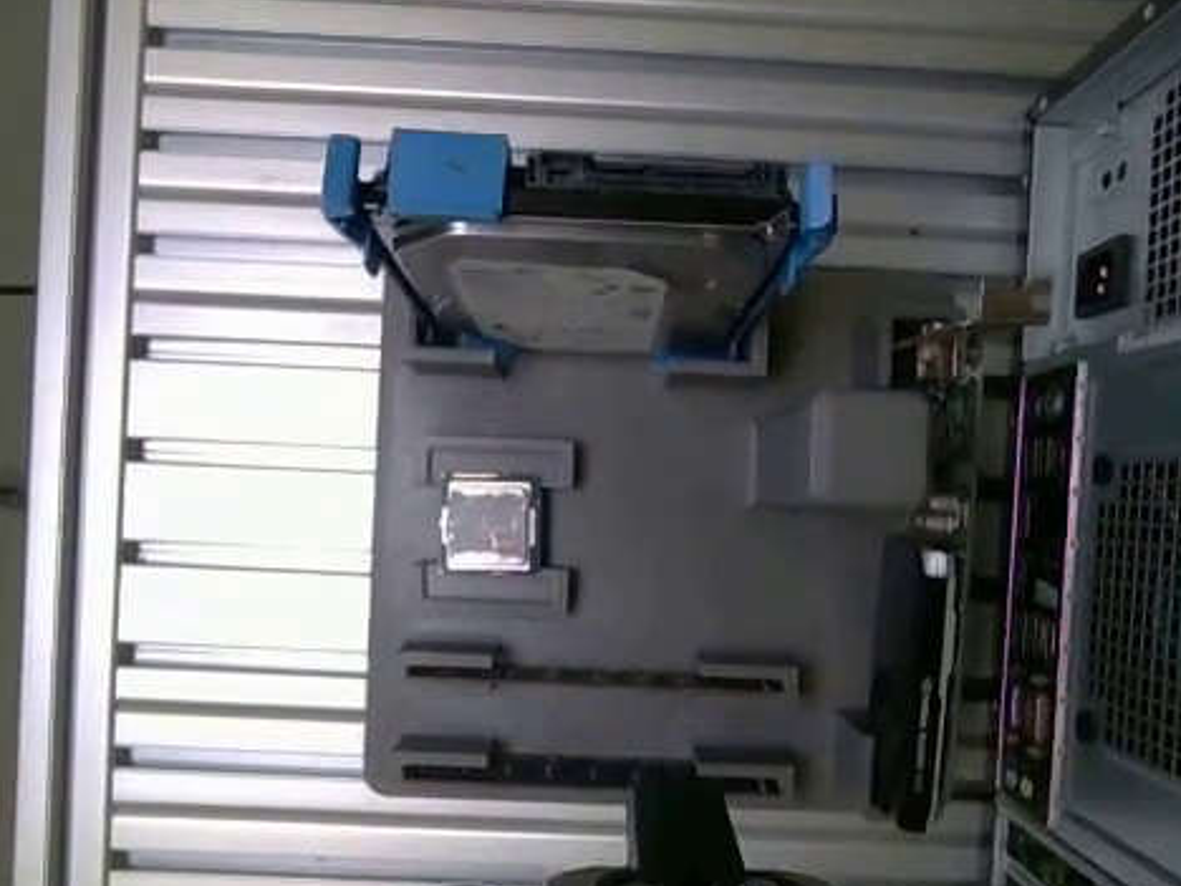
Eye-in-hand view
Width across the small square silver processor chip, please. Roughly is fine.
3 cm.

